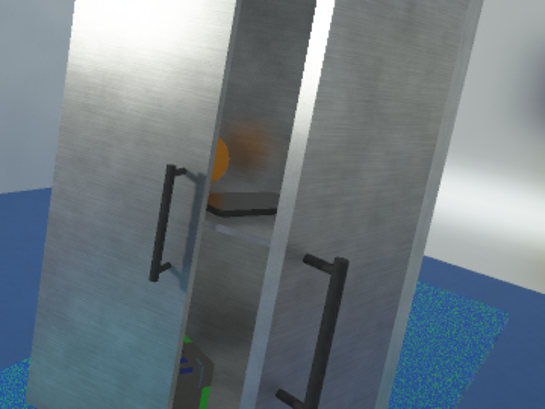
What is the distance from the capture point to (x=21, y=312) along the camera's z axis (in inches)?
104.73

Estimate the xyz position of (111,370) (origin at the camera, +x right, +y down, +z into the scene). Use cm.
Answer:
(-20.1, 20.6, 78.5)

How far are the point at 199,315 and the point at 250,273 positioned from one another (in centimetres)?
12.1

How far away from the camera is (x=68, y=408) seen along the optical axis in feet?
2.692

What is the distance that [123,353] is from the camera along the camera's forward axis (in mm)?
774

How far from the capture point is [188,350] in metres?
0.921

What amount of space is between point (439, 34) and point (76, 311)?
0.542 m

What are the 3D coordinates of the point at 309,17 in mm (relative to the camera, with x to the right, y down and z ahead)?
(53, -265, 880)

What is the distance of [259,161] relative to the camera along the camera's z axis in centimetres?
94.3

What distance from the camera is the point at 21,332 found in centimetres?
250.6

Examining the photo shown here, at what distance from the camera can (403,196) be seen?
1.927 ft

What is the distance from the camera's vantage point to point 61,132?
0.758 meters

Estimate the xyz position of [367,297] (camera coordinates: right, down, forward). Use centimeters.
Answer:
(8.4, 8.3, 58.9)

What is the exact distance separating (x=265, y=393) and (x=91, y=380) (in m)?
0.383

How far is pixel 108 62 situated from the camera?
71.8 centimetres
